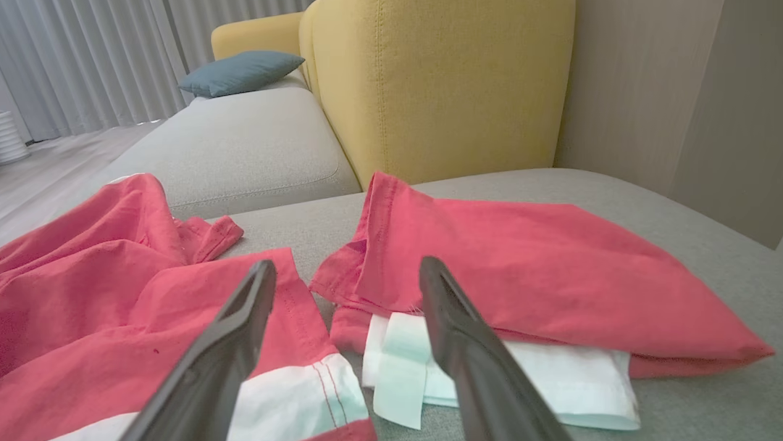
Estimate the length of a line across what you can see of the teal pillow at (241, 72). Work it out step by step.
Real size ≈ 56.4 cm
Opposite edges: (184, 89), (299, 56)
Size in pixels = √((299 - 184)² + (89 - 56)²) = 120 px
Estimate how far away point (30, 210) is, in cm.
167.4
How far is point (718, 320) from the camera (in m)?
0.17
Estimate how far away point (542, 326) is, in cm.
18.4
